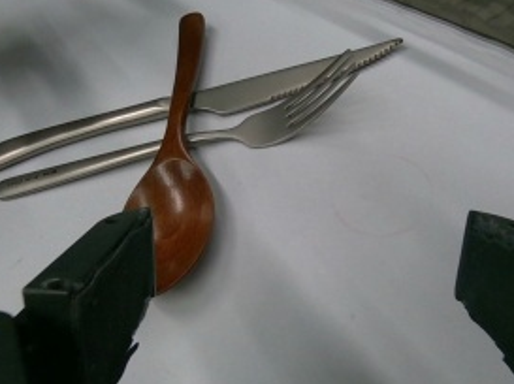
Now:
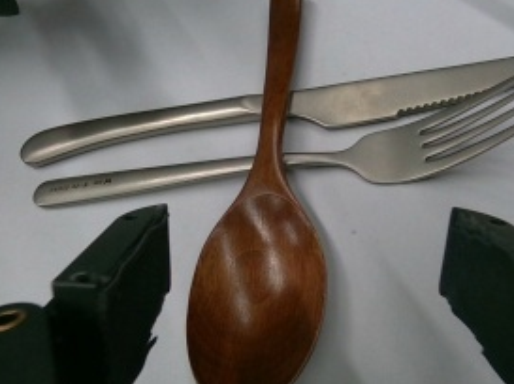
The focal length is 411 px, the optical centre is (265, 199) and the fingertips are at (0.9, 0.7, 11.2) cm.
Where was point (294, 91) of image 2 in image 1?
[197, 91]
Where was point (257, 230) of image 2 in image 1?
[167, 187]
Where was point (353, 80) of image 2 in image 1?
[241, 78]
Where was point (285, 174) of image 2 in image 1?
[188, 147]
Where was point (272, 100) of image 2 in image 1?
[177, 96]
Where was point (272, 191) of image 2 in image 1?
[176, 157]
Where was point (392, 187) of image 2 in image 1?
[266, 148]
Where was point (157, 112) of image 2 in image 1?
[92, 118]
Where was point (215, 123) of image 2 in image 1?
[137, 121]
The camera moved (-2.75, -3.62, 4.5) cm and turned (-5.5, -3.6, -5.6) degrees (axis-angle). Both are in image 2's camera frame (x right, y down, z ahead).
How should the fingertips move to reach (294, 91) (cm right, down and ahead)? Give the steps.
Match in image 1: (197, 91)
Lens distortion: small
Without the rotation = (197, 91) rotated by (5.5, 3.6, 5.6) degrees = (235, 44)
Parallax in x = 235 - 294 = -59 px
Pixels from centre = 235 - 265 = -30 px
Depth = (focal length * move right - pixels from centre * move ahead) / parallax = (411 * (-2.75) - (-30) * 4.5) / (-59) = (-1130.25 - (-135)) / (-59) = -995.25 / (-59) = 16.9 cm
Right of the camera = (x - centre x) * depth / focal length = (294 - 265) * 16.9 / 411 = 1.2 cm
Down from the camera = (y - centre y) * depth / focal length = (91 - 199) * 16.9 / 411 = -4.4 cm
From the fingertips = (right, down, depth) - fingertips = (1.2, -4.4, 16.9) - (0.9, 0.7, 11.2) = (0.3, -5.1, 5.7) cm
Would the fingertips close on that exact spot? no
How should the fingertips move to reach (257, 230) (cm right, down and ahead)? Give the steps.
Match in image 1: (167, 187)
Lens distortion: small
Without the rotation = (167, 187) rotated by (5.5, 3.6, 5.6) degrees = (197, 139)
Parallax in y = 139 - 230 = -91 px
Pixels from centre = 139 - 199 = -60 px
Depth = (focal length * move down - pixels from centre * move ahead) / parallax = (411 * (-3.62) - (-60) * 4.5) / (-91) = (-1487.82 - (-270)) / (-91) = -1217.82 / (-91) = 13.4 cm
Right of the camera = (x - centre x) * depth / focal length = (257 - 265) * 13.4 / 411 = -0.3 cm
Down from the camera = (y - centre y) * depth / focal length = (230 - 199) * 13.4 / 411 = 1.0 cm
From the fingertips = (right, down, depth) - fingertips = (-0.3, 1.0, 13.4) - (0.9, 0.7, 11.2) = (-1.2, 0.3, 2.2) cm
Would the fingertips close on that exact spot? no
